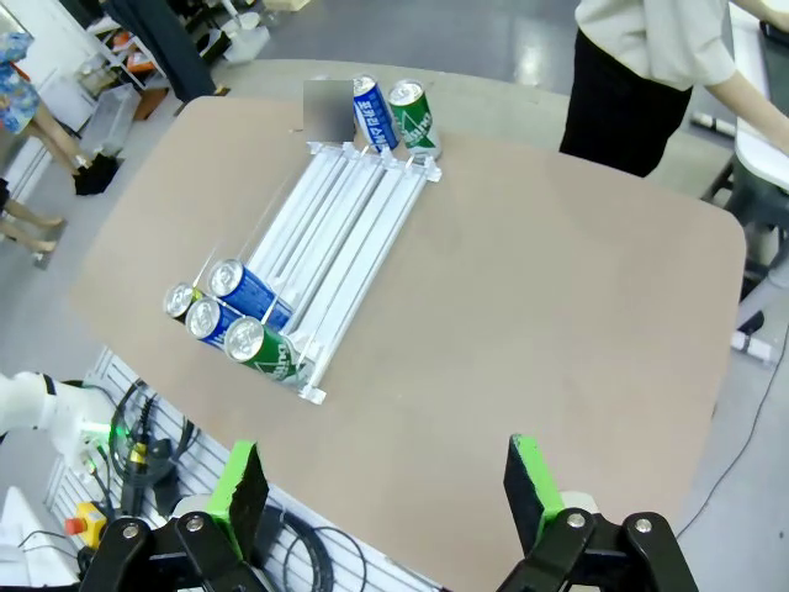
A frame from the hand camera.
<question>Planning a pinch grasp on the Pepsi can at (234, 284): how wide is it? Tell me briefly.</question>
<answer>Around 47 mm, I'd say.</answer>
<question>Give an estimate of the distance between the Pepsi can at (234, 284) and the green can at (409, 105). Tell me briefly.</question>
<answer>Looks like 322 mm.</answer>
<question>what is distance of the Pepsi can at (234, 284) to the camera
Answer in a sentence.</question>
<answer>That's 504 mm.</answer>
